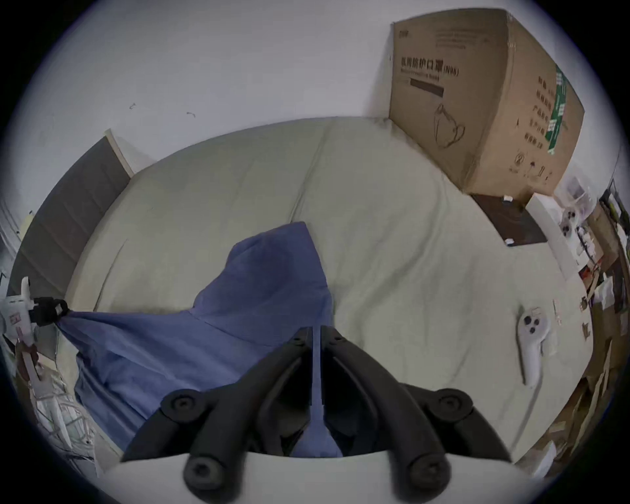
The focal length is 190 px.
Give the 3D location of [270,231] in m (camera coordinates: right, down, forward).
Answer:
(-0.072, -0.034, 0.297)

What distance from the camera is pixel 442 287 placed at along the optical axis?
223 mm

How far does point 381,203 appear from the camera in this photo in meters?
0.33

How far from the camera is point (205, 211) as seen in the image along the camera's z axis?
1.185ft

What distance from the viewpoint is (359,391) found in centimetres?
5.4

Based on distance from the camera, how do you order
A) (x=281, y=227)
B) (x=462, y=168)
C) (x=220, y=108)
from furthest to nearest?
(x=220, y=108) → (x=462, y=168) → (x=281, y=227)

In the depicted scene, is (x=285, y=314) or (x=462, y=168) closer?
(x=285, y=314)

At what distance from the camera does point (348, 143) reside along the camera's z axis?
49.0 cm

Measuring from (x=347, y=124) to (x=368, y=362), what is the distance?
774mm

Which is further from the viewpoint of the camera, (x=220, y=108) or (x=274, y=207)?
(x=220, y=108)

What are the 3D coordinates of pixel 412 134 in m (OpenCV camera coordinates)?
(0.357, -0.430, 0.528)

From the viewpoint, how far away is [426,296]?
0.719 feet

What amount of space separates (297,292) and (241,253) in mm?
111

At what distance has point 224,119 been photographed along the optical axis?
0.66m

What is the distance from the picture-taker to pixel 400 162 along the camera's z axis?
0.42 m

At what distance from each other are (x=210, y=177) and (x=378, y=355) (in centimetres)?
56.5

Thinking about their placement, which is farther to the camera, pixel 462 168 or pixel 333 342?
pixel 462 168

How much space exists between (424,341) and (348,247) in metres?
0.17

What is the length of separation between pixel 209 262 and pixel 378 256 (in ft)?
0.88

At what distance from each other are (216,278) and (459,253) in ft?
1.29

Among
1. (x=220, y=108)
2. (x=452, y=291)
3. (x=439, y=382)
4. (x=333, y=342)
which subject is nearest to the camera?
(x=333, y=342)

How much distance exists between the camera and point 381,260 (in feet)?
0.84

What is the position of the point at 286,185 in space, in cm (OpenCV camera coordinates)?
(-6.1, -14.3, 37.9)
